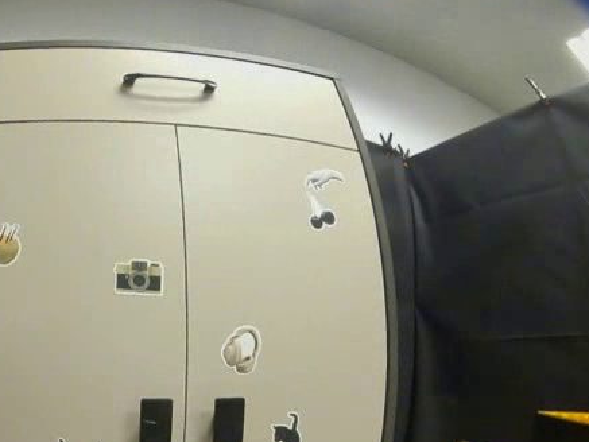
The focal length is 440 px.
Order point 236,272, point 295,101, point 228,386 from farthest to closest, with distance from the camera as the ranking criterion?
point 295,101 > point 236,272 > point 228,386

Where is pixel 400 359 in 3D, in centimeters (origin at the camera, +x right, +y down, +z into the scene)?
(31.7, 38.2, 112.6)

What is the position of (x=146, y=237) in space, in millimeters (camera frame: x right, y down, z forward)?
(-155, 19, 439)

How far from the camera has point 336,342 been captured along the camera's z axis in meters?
0.50

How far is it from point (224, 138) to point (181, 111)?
65 mm

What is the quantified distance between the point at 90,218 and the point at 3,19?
3.451 feet

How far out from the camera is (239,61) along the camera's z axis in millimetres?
619

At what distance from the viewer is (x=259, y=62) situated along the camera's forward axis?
636 mm

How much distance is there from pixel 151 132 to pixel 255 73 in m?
0.21

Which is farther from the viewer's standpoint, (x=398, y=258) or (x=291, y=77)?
(x=398, y=258)

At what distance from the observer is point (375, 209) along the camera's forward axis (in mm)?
600

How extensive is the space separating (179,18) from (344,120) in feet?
3.04

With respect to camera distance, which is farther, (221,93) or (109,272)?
(221,93)

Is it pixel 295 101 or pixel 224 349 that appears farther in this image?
pixel 295 101

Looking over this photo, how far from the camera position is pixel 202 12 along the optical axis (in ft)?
4.36

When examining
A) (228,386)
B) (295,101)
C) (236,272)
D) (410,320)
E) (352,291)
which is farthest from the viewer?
(410,320)

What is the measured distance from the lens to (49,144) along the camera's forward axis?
0.43 m

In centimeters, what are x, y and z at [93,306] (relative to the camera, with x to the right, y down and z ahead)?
(-19.5, 9.4, 38.5)

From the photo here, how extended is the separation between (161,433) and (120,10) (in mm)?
1342

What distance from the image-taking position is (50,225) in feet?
1.30

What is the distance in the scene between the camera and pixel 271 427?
1.395ft

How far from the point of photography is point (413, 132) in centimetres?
161.6

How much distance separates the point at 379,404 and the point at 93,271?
0.39m
